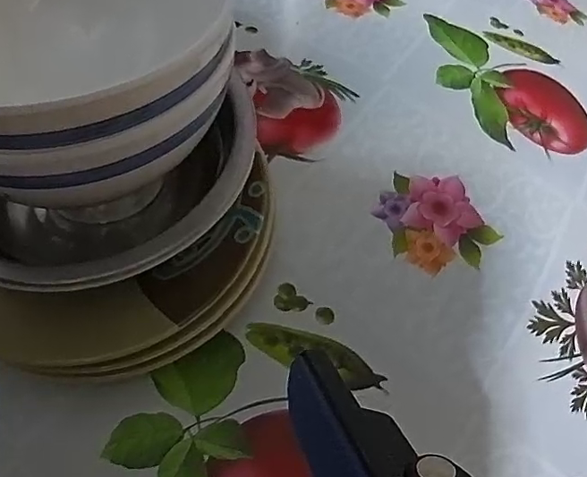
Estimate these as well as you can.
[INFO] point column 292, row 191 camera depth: 24.8 cm
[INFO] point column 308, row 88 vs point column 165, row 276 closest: point column 165, row 276
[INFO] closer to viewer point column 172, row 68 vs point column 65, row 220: point column 172, row 68
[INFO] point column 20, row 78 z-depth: 15.2 cm
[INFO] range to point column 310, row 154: 26.1 cm
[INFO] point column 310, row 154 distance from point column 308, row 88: 4.6 cm
